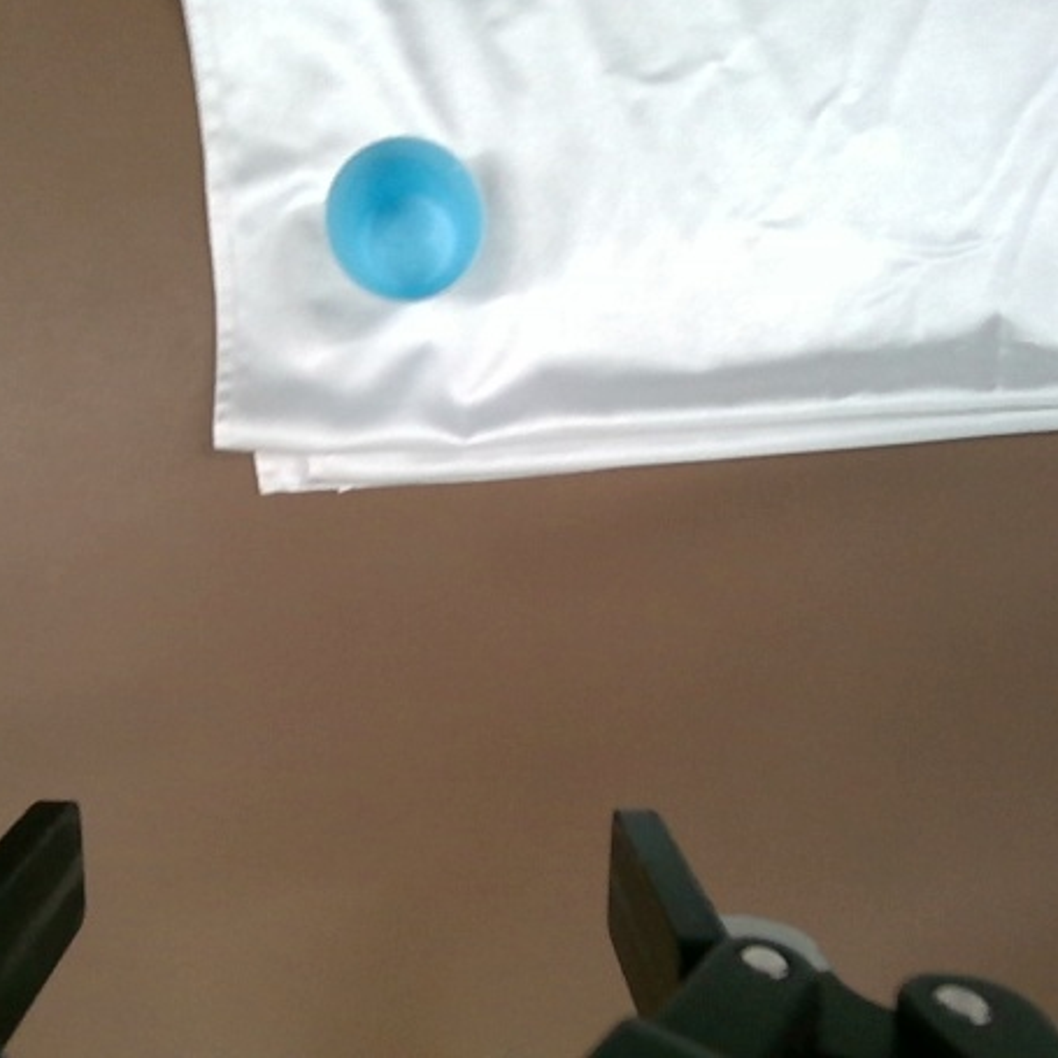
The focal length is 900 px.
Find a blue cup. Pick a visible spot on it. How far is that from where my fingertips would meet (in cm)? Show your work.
Where the fingertips would meet: pixel (348, 850), depth ≈ 16.4 cm
Blue cup: pixel (405, 215), depth ≈ 46.1 cm
Ahead = object depth − fingertip depth = 46.1 − 16.4 = 29.7 cm
Right of the fingertips ≈ 1.1 cm
Down from the fingertips ≈ -21.3 cm
Straight-line distance = √(ahead² + right² + down²) = √(29.7² + 1.1² + (-21.3)²) = 36.6 cm
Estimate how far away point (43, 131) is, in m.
0.499
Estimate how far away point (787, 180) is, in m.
0.491
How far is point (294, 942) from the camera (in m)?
0.572
